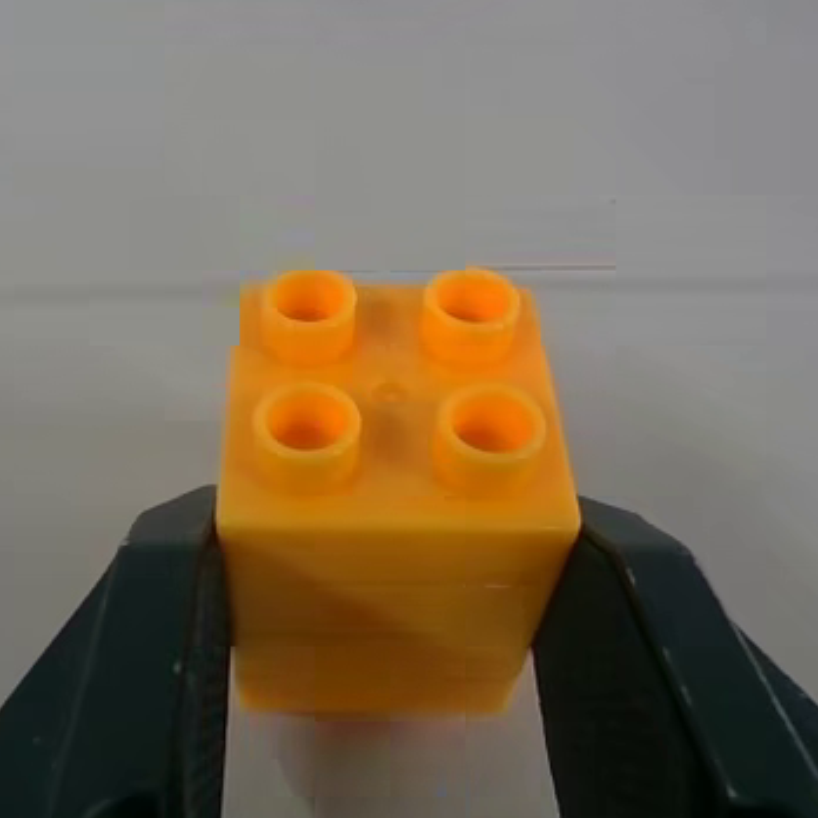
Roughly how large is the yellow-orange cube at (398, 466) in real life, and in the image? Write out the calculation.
Real size ≈ 4.5 cm
Edges: (398, 287), (398, 715)
Apparent size = 715 − 287 = 428 px
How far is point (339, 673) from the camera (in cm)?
9.8
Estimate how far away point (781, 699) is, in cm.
6.4
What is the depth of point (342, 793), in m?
0.092
